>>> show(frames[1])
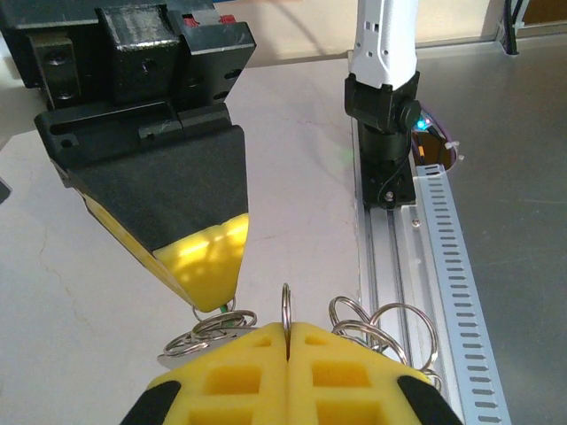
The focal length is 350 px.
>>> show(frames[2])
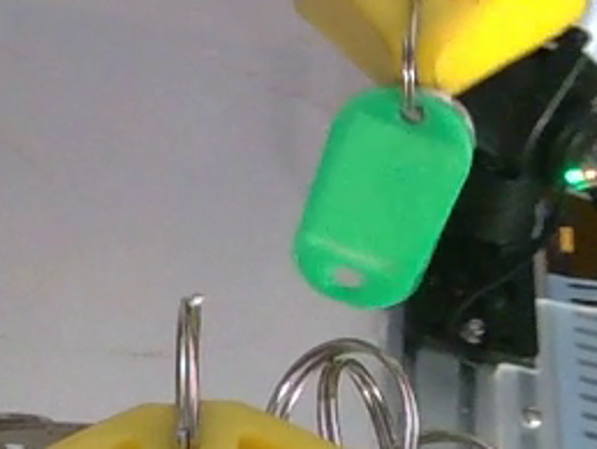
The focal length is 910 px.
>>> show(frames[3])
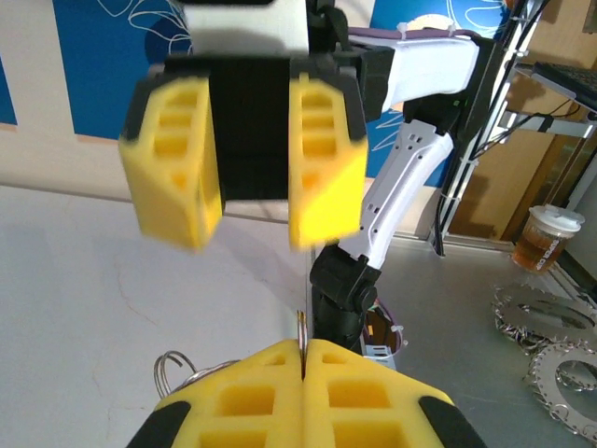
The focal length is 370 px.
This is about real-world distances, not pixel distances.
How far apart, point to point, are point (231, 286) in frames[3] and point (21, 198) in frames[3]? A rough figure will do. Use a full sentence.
A straight line from point (231, 286) in frames[3] to point (21, 198) in frames[3] would be 49 cm long.
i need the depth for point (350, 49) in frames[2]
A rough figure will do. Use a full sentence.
The photo places point (350, 49) in frames[2] at a depth of 15 cm.
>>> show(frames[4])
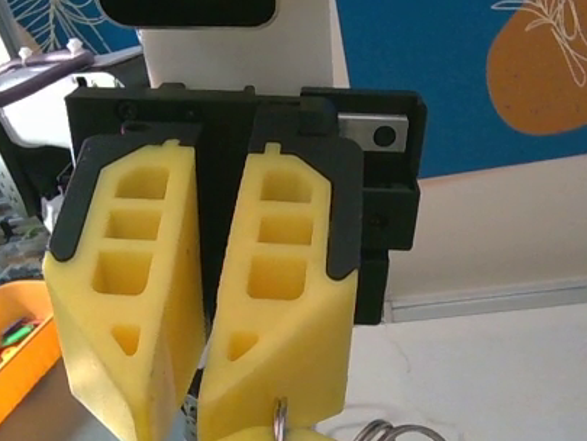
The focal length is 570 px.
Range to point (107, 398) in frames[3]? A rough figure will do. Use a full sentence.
Point (107, 398) in frames[3] appears at a camera distance of 42 cm.
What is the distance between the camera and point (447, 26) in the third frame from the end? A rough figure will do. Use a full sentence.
Point (447, 26) in the third frame from the end appears at a camera distance of 13 cm.
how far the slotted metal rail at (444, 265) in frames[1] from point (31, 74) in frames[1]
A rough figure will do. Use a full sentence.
The distance from the slotted metal rail at (444, 265) in frames[1] to point (31, 74) in frames[1] is 42 cm.
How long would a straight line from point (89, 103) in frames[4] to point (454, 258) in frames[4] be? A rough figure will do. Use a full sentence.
The 3D distance between point (89, 103) in frames[4] and point (454, 258) in frames[4] comes to 65 cm.
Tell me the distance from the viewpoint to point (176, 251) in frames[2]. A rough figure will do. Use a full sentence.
The range from the camera to point (176, 251) in frames[2] is 52 cm.
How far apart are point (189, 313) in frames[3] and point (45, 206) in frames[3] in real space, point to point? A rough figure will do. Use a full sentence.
The Euclidean distance from point (189, 313) in frames[3] to point (45, 206) in frames[3] measures 42 cm.
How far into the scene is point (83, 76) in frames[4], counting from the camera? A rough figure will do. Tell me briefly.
Point (83, 76) in frames[4] sits 31 cm from the camera.
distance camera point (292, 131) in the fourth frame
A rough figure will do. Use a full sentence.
Seen from the camera, point (292, 131) in the fourth frame lies at a depth of 13 cm.
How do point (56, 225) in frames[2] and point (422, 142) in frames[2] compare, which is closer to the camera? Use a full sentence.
Checking point (56, 225) in frames[2] against point (422, 142) in frames[2], the one with less depth is point (422, 142) in frames[2].
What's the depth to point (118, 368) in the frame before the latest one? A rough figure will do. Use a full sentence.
From the lens, point (118, 368) in the frame before the latest one is about 46 cm away.
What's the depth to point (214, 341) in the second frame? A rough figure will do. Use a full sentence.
Judging by eye, point (214, 341) in the second frame is 49 cm from the camera.
